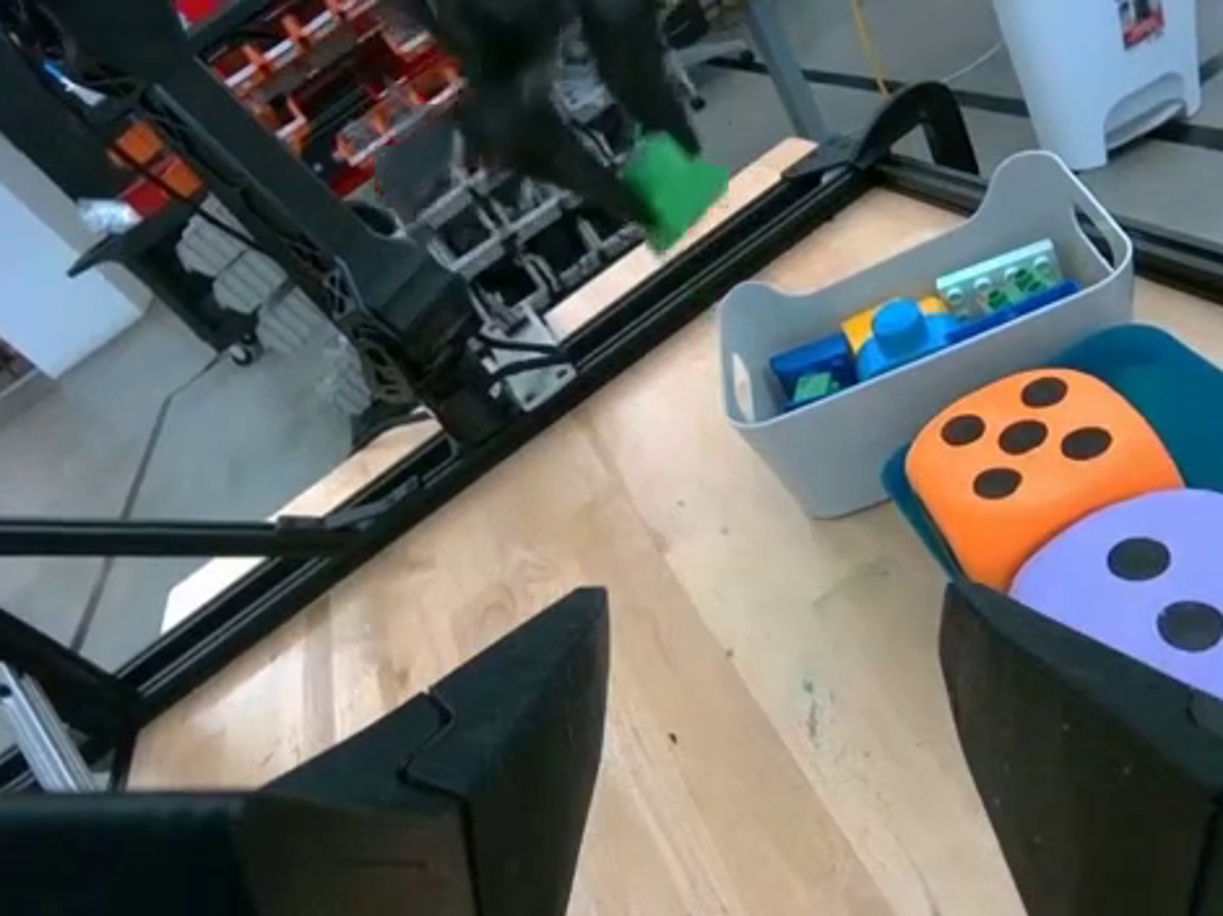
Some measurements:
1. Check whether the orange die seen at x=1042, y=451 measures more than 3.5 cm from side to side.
Yes
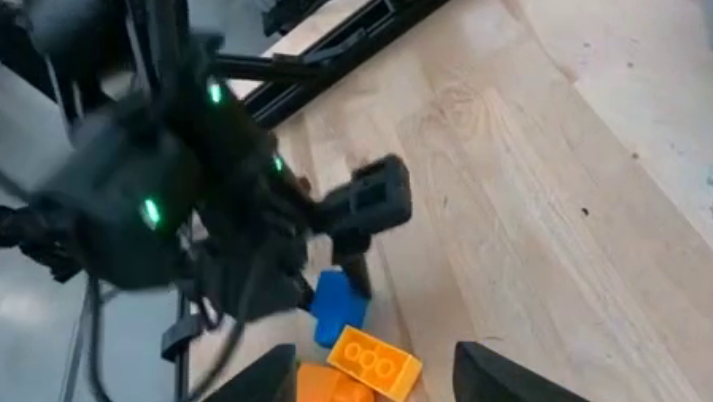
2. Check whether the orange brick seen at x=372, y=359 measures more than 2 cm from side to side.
Yes
